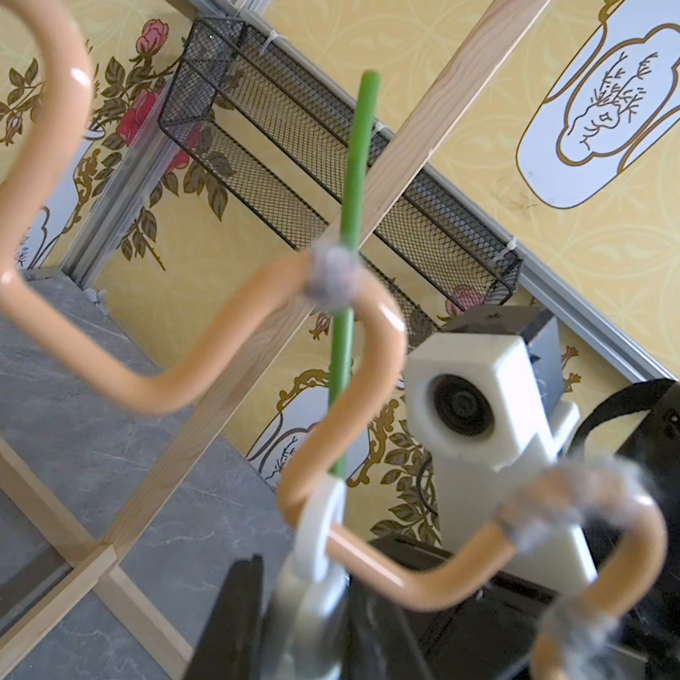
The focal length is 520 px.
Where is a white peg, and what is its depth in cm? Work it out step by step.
Position in the image: (307, 661)
Opposite edges: (265, 625), (345, 624)
Size in the image = √((345 - 265)² + (625 - 624)²) = 80 px
Real size ≈ 1.2 cm
Depth = focal length · real size / size in the image = 520 · 1.2 / 80 = 7.8 cm
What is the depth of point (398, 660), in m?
0.071
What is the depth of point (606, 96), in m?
0.577
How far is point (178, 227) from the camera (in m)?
0.747
